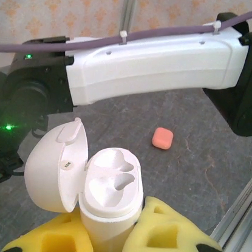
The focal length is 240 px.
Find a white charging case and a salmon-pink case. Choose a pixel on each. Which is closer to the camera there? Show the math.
White charging case: at (109, 194), depth ≈ 7.9 cm
Salmon-pink case: at (161, 137), depth ≈ 55.3 cm
Depths: 7.9 < 55.3
Answer: white charging case
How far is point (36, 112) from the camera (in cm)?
23.5
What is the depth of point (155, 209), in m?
0.081
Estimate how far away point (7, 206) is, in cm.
40.2
